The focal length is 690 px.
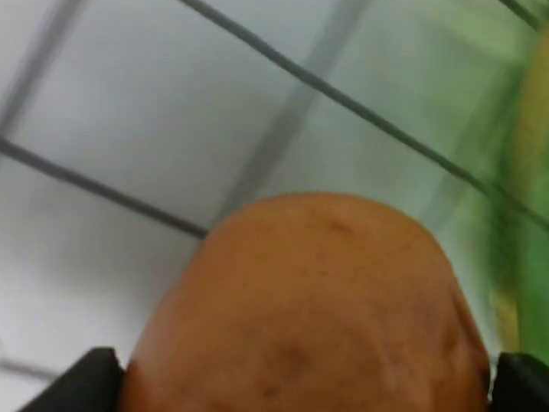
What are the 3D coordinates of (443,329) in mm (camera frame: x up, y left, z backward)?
(-19, -25, -102)

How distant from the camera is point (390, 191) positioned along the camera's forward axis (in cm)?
17.7

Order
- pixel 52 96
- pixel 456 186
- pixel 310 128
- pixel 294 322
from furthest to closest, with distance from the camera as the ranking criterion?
1. pixel 456 186
2. pixel 310 128
3. pixel 52 96
4. pixel 294 322

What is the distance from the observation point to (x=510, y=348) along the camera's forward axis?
0.671 ft

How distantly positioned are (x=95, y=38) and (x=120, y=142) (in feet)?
0.069

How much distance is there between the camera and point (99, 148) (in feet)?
0.474

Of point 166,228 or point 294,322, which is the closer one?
point 294,322

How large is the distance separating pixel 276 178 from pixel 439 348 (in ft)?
0.236

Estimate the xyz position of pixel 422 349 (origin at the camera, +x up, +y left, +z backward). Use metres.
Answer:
(-0.021, -0.021, -0.098)

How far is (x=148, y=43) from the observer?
14.3 centimetres

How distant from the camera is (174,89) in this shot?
0.485ft

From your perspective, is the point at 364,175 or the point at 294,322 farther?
the point at 364,175

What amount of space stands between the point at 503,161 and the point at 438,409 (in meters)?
0.110

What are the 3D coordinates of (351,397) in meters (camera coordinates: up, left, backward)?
(-0.025, -0.010, -0.090)

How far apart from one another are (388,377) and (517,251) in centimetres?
11.8

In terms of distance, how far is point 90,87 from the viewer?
141 mm

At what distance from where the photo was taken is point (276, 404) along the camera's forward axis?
0.294 feet

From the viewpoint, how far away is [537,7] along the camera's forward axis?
0.180m

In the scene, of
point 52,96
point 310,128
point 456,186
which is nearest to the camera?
point 52,96

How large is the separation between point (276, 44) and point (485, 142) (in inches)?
2.60

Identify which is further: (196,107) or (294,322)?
(196,107)

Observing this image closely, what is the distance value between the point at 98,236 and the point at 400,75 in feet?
0.267

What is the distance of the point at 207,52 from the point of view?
149 millimetres
